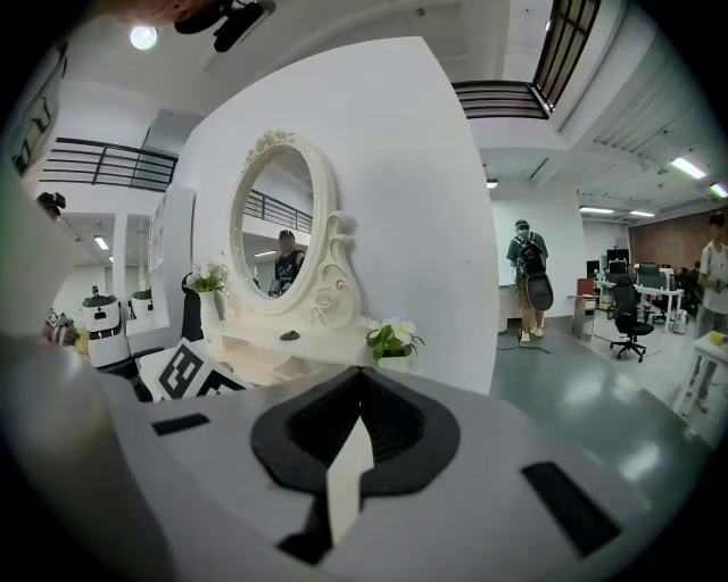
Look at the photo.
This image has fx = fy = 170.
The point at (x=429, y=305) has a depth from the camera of 41 cm.
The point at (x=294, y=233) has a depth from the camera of 55 cm.
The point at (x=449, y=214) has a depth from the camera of 37 cm.
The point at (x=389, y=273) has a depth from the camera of 44 cm.
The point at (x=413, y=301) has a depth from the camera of 42 cm.
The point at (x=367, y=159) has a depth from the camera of 44 cm.
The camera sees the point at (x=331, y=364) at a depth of 33 cm.
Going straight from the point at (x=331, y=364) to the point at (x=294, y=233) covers 44 cm.
